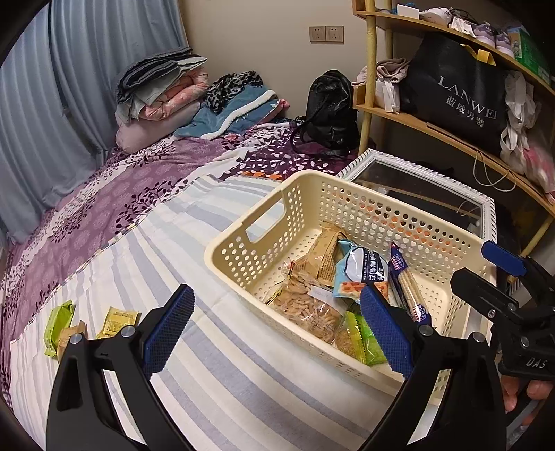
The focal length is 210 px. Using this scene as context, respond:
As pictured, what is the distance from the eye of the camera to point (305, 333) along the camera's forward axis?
0.140 meters

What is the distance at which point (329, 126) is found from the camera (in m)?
0.710

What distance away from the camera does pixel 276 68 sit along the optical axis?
90.4 cm

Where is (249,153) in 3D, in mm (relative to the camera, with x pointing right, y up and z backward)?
(-96, 277, -758)

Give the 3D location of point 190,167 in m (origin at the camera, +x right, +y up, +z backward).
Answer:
(-0.330, 0.236, -0.768)

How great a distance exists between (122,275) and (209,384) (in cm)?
29.1

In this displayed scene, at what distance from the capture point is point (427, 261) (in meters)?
0.229

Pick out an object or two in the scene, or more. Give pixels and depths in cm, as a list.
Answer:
- black backpack (330,108): 66.2 cm
- cream perforated basket (263,204): 24.9 cm
- wooden shelf (433,128): 41.8 cm

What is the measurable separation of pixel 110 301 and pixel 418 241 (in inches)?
20.19

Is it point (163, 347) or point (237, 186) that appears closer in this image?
point (163, 347)

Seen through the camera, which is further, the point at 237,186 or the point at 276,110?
the point at 276,110

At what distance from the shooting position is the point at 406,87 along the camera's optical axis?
43.8 centimetres

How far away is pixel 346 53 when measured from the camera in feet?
2.101

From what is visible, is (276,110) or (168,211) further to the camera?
(276,110)

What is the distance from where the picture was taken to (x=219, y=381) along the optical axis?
196mm

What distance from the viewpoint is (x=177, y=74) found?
858 mm

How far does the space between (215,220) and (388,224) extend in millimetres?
312

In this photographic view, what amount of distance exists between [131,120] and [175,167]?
0.552 m
